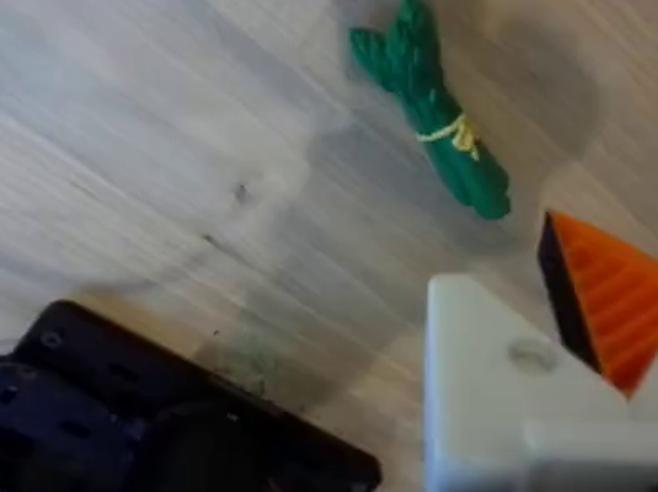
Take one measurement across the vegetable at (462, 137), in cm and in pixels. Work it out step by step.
Actual size ≈ 9.7 cm
Edge pixels: (386, 25), (510, 207)
Size in pixels = √((510 − 386)² + (207 − 25)²) = 220 px
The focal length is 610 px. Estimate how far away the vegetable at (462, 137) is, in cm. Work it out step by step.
Depth = focal length × actual size ÷ size in pixels = 610 × 9.7 ÷ 220 = 26.9 cm
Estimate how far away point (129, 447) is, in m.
0.304
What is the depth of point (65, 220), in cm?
26.5
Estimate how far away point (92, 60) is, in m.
0.241
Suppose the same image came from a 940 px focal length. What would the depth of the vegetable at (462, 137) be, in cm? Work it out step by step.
Depth = focal length × actual size ÷ size in pixels = 940 × 9.7 ÷ 220 = 41.4 cm
